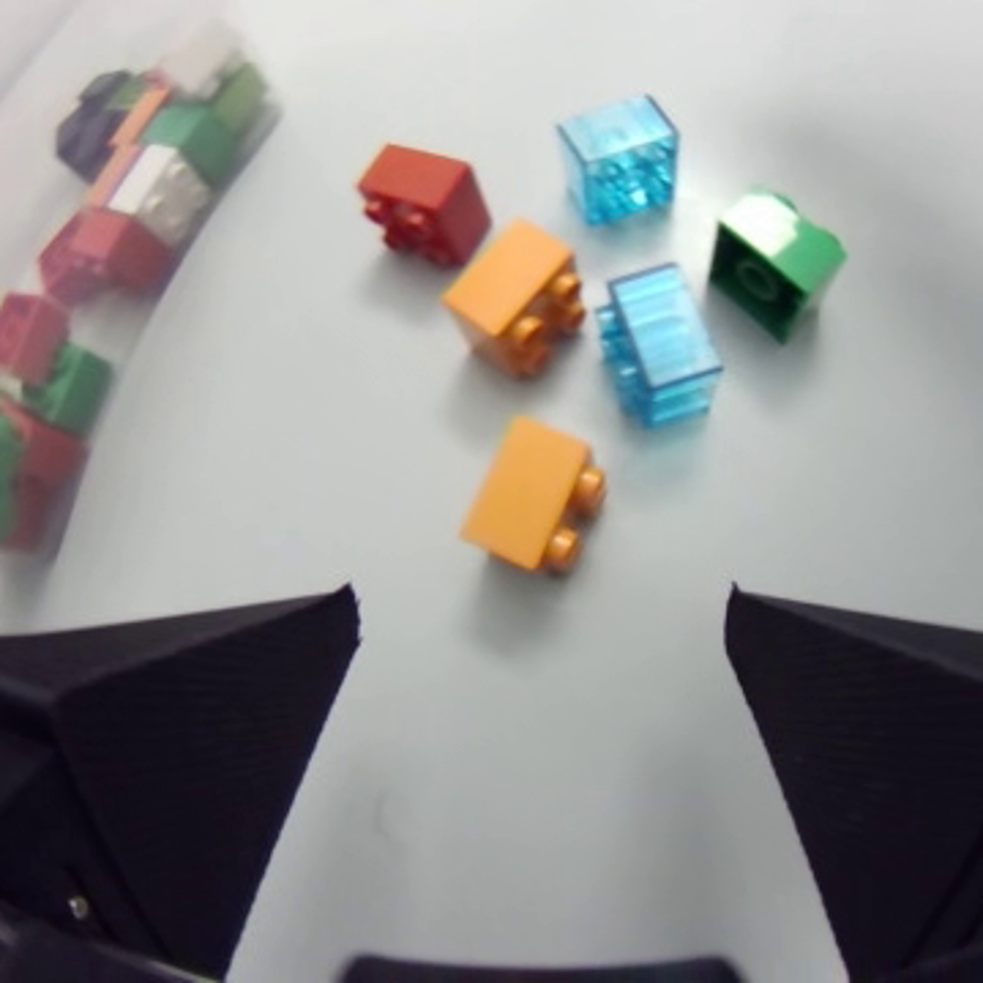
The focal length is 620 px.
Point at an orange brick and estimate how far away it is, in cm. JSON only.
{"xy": [544, 487], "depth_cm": 13.8}
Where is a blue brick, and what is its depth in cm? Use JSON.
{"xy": [623, 140], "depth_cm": 16.1}
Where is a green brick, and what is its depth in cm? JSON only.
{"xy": [779, 255], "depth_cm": 14.4}
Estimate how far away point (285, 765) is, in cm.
7.7
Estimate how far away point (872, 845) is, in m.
0.055
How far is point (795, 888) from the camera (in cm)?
12.9
